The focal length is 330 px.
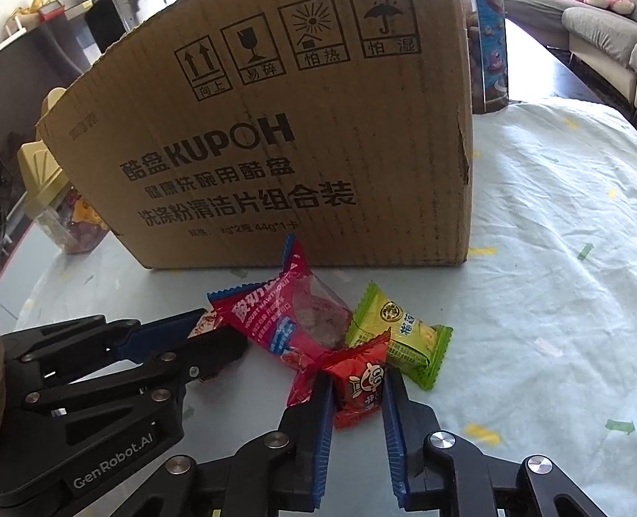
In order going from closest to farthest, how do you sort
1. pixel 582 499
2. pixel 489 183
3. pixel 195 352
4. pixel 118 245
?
pixel 582 499, pixel 195 352, pixel 489 183, pixel 118 245

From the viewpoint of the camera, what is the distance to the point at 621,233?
12.9cm

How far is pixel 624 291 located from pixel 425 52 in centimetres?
14.7

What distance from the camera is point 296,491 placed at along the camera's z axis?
5.9 cm

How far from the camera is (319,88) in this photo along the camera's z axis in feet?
0.316

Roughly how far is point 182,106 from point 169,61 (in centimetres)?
2.1

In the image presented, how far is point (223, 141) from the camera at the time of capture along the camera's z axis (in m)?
0.123

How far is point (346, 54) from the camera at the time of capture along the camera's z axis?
8.5 centimetres

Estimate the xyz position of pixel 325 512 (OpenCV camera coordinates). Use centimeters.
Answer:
(0.0, 9.9, 9.9)

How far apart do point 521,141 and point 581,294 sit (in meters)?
0.142

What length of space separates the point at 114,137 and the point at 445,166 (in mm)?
151

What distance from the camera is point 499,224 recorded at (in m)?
0.162

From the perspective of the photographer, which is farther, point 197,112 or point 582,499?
point 197,112

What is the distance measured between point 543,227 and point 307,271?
133 mm

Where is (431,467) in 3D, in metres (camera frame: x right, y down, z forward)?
(0.027, 0.051, 0.064)

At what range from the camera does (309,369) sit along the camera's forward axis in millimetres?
115

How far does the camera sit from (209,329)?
0.490 ft

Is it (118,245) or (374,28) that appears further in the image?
(118,245)

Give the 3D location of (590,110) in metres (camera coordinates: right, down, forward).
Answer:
(0.251, -0.153, 0.207)

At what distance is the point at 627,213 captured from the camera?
0.135 m

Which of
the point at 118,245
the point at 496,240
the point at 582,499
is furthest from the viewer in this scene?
the point at 118,245

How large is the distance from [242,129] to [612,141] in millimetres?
281

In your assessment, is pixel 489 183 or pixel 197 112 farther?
pixel 489 183
